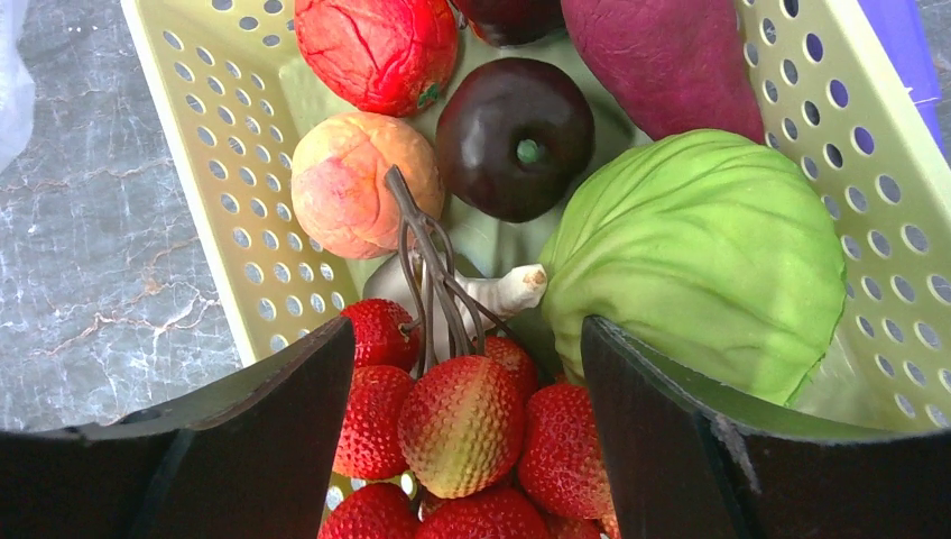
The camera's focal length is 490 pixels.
Relative to my fingertips, how far to the side is the red fruit seen at (563,476)?
The lateral shift required before the jaws line up with the red fruit seen at (563,476) is 1.0 inches to the right.
Please estimate the fingertips' distance from the basket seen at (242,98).
The straight-line distance between the gripper tips and the basket is 6.5 inches.
Sideways adjustment for the peach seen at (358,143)?
The side-to-side move that centers the gripper on the peach is 1.7 inches to the left.
Forward distance along the approach axis, fingertips to the purple sweet potato?
Projected onto the approach axis, the distance from the fingertips to the purple sweet potato comes to 2.6 inches.
